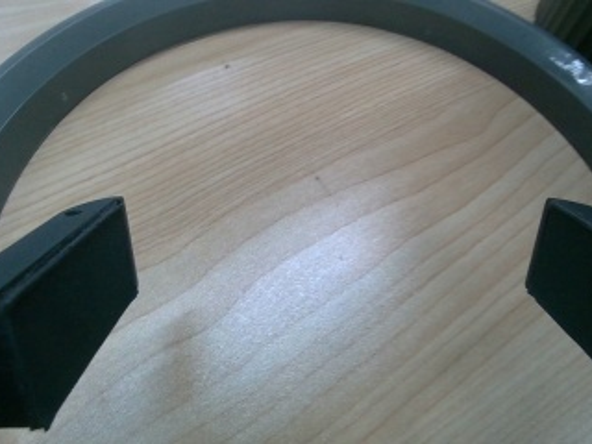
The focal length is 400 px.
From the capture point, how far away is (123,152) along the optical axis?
154 millimetres

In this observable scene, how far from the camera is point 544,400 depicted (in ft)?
0.386

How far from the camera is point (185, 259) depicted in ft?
0.443

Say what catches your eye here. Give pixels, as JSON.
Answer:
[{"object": "grey ring", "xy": [287, 23]}]

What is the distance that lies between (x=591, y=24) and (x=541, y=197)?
0.077 metres

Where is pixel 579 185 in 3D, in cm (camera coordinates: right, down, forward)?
(11.3, -1.4, 15.6)

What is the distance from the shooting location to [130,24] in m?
0.167

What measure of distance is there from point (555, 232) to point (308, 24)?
157 millimetres

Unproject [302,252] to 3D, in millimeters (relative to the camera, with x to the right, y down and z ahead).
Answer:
(2, 10, 138)

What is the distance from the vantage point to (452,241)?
0.142 m

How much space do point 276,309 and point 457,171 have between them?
3.54 inches

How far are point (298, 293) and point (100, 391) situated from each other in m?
0.064

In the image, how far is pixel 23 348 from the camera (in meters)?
0.060

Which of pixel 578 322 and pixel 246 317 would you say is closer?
pixel 578 322

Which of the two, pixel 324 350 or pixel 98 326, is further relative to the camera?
pixel 324 350

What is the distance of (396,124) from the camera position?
0.548 ft

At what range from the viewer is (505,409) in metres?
0.116

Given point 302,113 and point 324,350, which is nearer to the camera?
point 324,350
